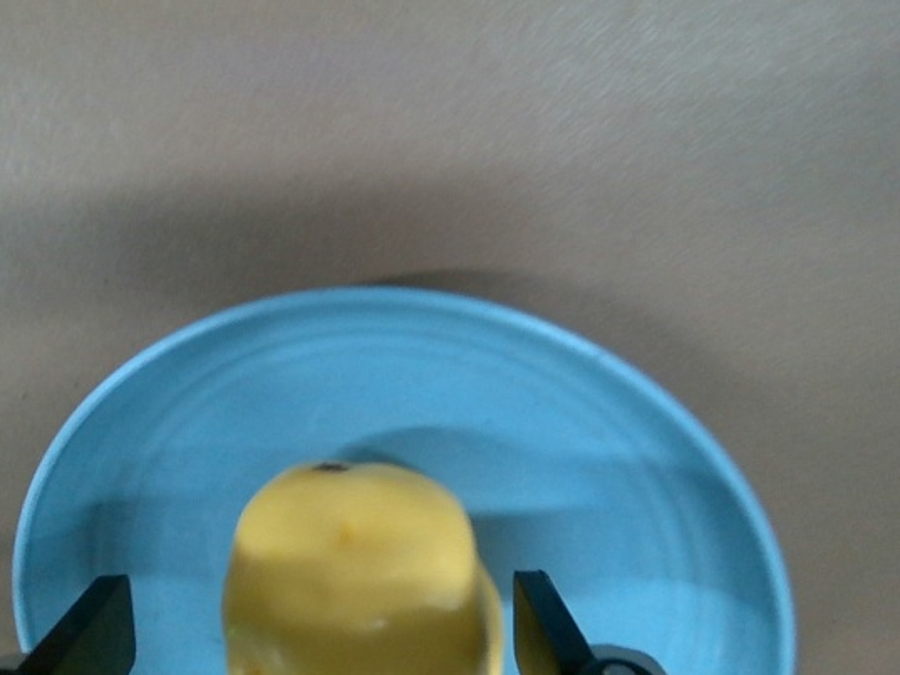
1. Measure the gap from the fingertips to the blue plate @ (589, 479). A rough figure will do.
0.07 metres.
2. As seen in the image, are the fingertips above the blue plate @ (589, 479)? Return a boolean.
False.
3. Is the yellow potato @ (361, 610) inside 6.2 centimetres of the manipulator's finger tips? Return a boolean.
True
